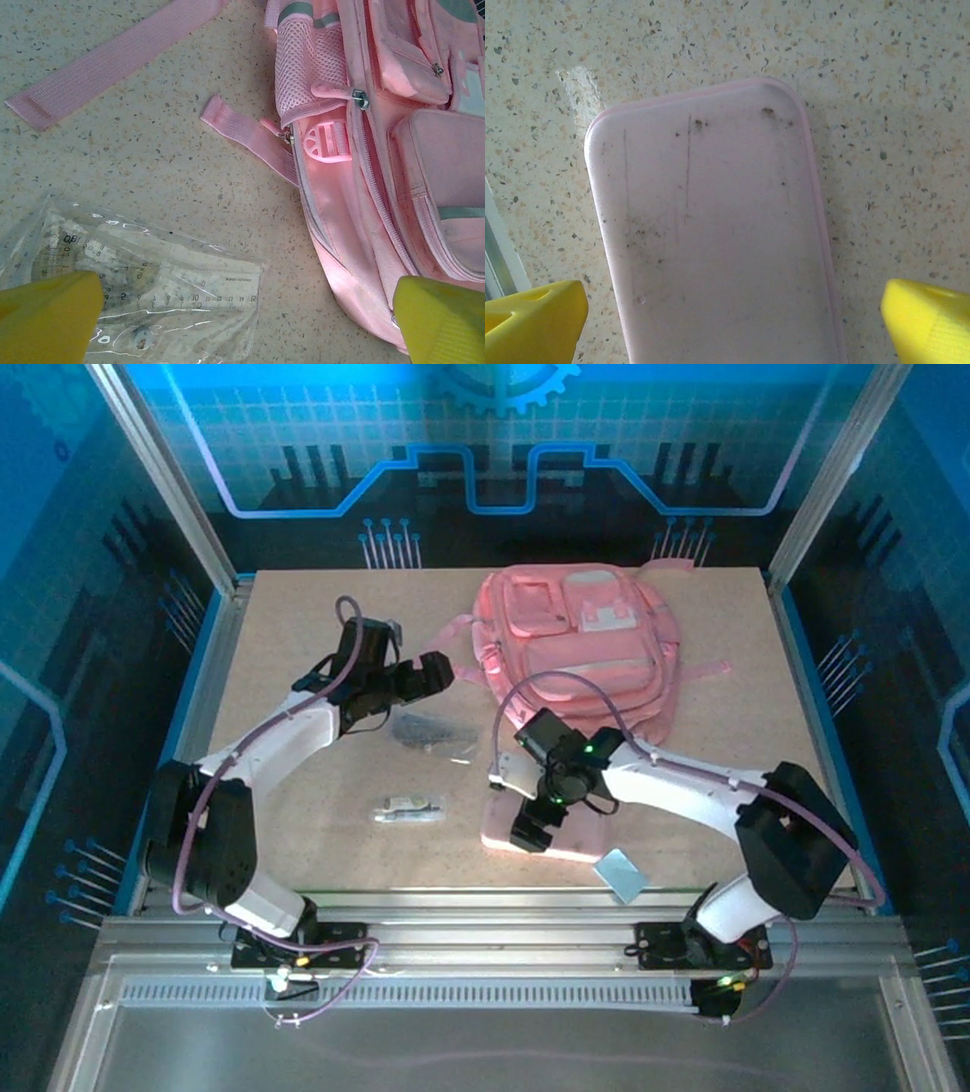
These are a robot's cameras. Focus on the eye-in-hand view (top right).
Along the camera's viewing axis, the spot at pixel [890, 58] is 134 millimeters out.
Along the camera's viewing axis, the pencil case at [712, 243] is 120 millimeters out.
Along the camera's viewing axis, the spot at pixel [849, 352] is 147 millimeters out.
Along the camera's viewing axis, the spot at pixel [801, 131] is 114 millimeters out.
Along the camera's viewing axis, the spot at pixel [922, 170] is 137 millimeters out.
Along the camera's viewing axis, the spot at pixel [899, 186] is 138 millimeters out.
